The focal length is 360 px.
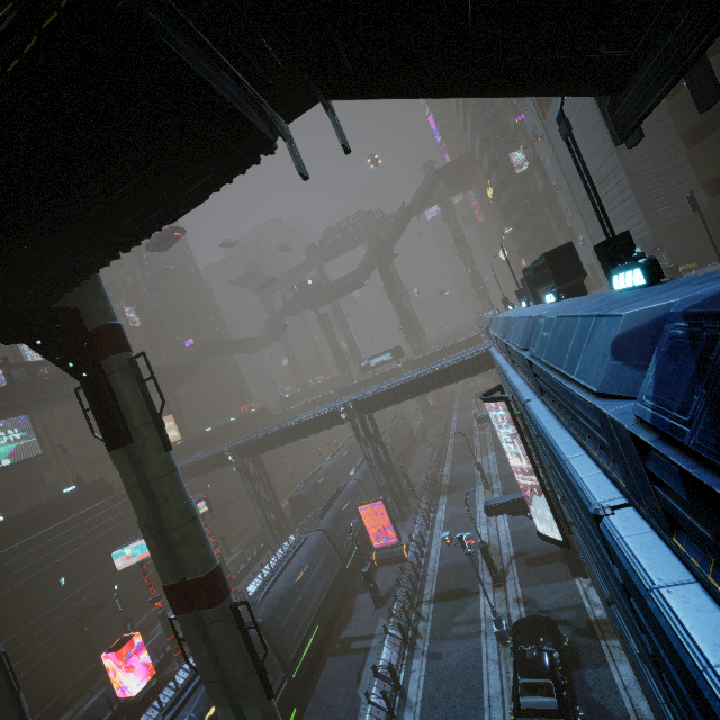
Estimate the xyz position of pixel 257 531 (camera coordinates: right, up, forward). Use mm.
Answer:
(-13126, -21877, 45906)

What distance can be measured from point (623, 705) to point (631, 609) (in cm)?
1353

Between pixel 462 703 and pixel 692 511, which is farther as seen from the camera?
pixel 462 703

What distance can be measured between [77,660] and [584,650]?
1504 inches

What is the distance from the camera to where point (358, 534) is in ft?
95.5

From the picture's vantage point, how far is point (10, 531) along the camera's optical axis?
2945 cm

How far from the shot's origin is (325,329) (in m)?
74.9

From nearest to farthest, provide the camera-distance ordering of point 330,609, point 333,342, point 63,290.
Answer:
point 63,290
point 330,609
point 333,342

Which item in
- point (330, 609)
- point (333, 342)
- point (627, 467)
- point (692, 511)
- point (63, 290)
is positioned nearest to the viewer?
point (692, 511)

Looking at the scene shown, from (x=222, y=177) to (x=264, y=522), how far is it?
35.5 metres

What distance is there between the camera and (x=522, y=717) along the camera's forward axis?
1277 cm

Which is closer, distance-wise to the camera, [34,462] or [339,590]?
[339,590]

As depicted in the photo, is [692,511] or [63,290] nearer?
[692,511]

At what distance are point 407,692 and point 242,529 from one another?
38.2 m

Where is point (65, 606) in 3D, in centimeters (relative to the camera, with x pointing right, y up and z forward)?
(-2477, -2079, 3031)

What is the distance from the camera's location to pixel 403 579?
23281 millimetres

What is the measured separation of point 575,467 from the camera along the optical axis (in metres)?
5.59

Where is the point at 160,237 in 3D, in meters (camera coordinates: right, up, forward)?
(-18.01, 11.01, 32.47)

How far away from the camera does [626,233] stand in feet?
26.0

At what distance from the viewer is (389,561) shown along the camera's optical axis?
2659 cm

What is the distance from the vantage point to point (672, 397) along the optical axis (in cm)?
270

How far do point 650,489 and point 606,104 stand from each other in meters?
7.56

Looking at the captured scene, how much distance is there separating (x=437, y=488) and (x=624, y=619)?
31203mm
